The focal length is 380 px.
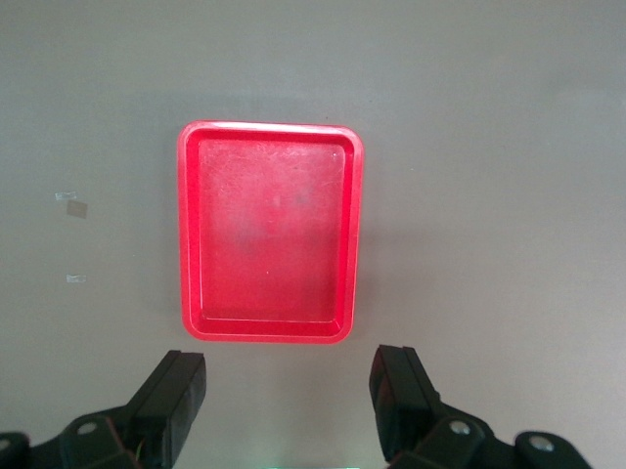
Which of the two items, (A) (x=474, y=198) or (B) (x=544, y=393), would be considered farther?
(B) (x=544, y=393)

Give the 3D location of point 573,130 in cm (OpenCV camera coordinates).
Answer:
(39.1, -16.0, 56.7)

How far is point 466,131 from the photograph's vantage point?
56.4 cm

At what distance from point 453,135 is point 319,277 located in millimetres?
298

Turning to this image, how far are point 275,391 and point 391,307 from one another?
24.4 cm

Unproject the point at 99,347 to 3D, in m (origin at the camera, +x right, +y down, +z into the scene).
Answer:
(-0.356, 0.184, 0.618)

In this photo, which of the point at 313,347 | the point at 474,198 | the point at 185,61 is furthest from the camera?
the point at 313,347

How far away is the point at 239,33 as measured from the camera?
530mm

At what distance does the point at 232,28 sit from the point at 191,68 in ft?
0.265

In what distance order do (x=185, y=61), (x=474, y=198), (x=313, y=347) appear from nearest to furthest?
(x=185, y=61), (x=474, y=198), (x=313, y=347)

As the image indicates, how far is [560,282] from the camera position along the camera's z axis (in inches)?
24.23

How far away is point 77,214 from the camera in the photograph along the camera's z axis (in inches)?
22.60

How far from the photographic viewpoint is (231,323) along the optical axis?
603mm

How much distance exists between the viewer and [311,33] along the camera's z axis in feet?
1.748

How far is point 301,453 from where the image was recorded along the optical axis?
66.7 cm

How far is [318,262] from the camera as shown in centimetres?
59.6

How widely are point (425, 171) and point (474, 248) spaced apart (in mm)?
148

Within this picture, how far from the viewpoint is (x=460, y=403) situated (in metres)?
0.657

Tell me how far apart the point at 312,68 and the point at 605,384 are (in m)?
0.724

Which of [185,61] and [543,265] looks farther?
[543,265]

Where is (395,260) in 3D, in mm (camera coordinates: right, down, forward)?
(127, 39, 601)

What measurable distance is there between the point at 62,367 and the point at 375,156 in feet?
2.019

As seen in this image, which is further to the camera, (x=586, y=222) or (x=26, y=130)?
(x=586, y=222)
